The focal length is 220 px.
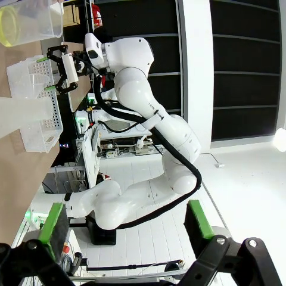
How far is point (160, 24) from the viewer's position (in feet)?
13.745

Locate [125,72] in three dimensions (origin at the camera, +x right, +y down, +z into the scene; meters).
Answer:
(-0.047, -0.197, 0.578)

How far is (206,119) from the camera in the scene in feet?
16.390

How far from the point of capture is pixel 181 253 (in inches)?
108.17

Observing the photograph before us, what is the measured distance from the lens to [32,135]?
1.863 feet

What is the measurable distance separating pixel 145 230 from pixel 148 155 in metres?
2.234

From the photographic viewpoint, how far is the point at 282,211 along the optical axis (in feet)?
10.419

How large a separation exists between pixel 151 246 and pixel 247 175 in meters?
2.631

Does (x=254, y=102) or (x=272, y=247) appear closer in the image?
(x=272, y=247)

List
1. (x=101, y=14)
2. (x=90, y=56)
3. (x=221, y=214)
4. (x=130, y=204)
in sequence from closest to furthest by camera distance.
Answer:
(x=90, y=56) → (x=130, y=204) → (x=221, y=214) → (x=101, y=14)

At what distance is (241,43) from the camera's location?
433.3 cm

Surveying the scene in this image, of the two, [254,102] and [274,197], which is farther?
[254,102]

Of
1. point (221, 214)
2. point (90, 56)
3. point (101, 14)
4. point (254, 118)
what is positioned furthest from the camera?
point (254, 118)

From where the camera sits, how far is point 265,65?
4.605 metres

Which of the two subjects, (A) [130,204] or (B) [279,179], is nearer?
(A) [130,204]

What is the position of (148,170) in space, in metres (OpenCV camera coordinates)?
(0.112, 0.592, 4.595)

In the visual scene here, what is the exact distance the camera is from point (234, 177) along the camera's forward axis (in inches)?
166.94

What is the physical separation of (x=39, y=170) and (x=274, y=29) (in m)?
5.928

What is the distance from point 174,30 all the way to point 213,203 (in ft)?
11.871

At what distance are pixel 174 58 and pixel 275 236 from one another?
4.067 m

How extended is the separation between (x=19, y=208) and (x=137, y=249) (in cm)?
275.3

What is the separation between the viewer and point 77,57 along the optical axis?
0.510 meters

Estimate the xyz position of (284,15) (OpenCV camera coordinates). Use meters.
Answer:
(3.642, -3.188, 3.901)
